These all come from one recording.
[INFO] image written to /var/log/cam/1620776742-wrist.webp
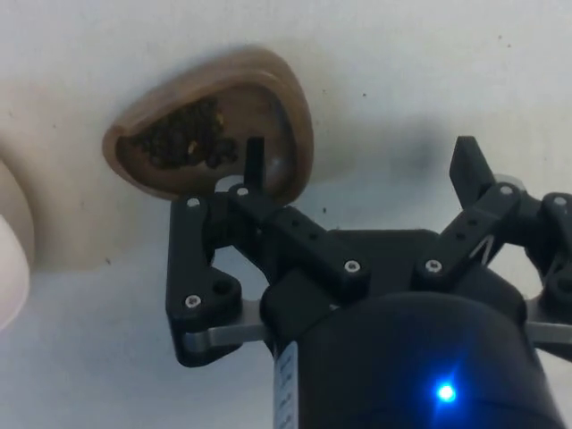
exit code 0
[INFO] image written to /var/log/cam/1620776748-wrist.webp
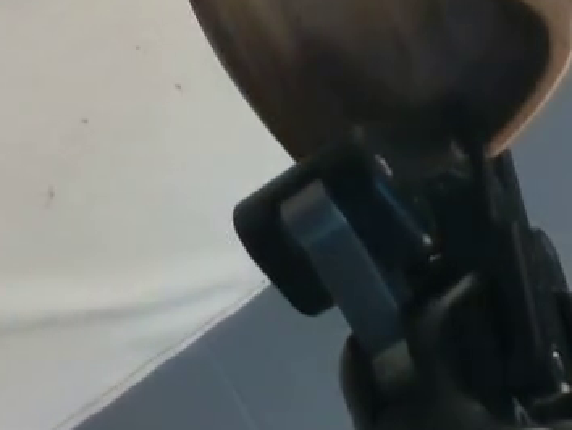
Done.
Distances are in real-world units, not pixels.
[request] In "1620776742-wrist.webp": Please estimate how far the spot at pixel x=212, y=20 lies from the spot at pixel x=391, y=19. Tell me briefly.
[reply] Roughly 0.075 m in a straight line.
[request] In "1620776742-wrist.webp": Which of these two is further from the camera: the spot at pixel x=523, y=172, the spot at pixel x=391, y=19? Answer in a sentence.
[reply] The spot at pixel x=523, y=172 sits farther back.
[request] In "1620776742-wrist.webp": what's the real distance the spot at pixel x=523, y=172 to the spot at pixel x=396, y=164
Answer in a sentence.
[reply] They're about 0.067 m apart.
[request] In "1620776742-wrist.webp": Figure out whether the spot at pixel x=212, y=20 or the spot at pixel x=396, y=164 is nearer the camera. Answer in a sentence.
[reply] That's the spot at pixel x=212, y=20.
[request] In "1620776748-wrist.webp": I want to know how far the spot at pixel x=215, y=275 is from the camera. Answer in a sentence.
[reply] The depth is 0.614 m.
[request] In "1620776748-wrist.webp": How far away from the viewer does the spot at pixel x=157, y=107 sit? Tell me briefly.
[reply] About 0.407 m.
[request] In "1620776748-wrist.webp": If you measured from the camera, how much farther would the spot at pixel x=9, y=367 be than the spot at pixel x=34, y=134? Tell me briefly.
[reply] by 0.178 m
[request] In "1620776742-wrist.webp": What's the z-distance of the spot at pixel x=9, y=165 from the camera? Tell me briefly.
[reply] Estimated at 0.268 m.
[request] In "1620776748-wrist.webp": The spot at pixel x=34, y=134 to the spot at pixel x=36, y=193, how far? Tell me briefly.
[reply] Estimated: 0.042 m.
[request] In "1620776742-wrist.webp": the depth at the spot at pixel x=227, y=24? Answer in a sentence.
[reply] It's 0.230 m away.
